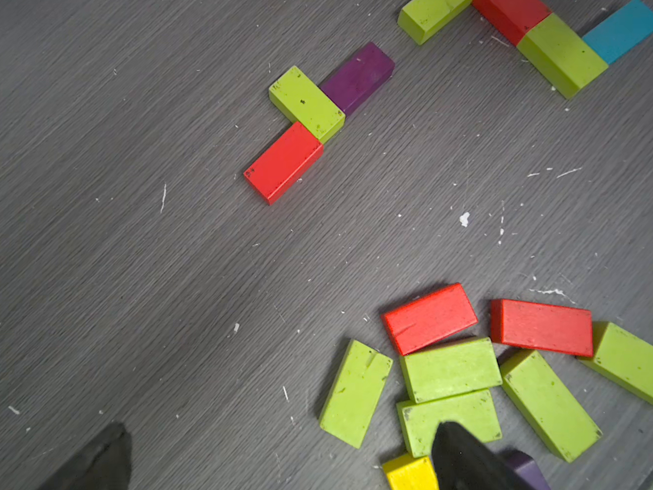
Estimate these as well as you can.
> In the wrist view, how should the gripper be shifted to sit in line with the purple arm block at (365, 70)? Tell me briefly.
2.8 in to the right and 3.6 in up.
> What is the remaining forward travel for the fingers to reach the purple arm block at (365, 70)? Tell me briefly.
Around 9.5 in forward.
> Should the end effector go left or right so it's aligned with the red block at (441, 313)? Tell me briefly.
Right.
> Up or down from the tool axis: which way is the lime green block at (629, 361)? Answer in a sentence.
Move the gripper down.
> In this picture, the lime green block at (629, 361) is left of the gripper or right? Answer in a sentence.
The answer is right.
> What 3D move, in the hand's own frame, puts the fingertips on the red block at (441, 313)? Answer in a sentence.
Shift 4.4 in to the right, 1.9 in down and 4.9 in forward.
